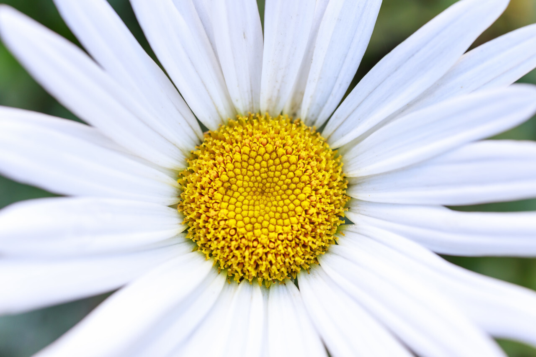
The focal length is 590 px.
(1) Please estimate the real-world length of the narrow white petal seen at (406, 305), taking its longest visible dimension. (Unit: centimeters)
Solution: 2.5 cm
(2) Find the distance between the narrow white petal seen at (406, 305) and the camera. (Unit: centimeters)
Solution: 7.0 cm
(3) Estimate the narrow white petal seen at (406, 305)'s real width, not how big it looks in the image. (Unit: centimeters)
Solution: 0.7 cm
